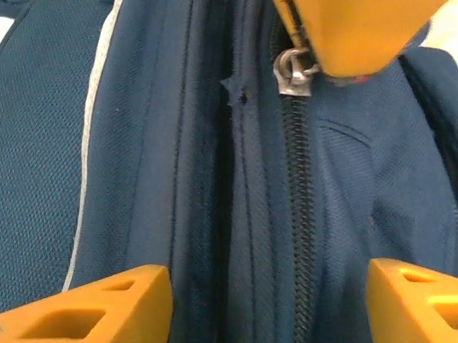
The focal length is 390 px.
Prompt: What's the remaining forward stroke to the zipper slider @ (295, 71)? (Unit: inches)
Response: 1.2in

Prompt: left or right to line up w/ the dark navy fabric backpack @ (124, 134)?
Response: left

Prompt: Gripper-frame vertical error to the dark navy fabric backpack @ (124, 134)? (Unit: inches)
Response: up 0.8in

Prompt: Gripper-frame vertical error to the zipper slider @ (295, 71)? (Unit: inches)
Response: up 1.7in

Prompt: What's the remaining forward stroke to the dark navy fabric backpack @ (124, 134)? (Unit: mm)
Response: 37mm

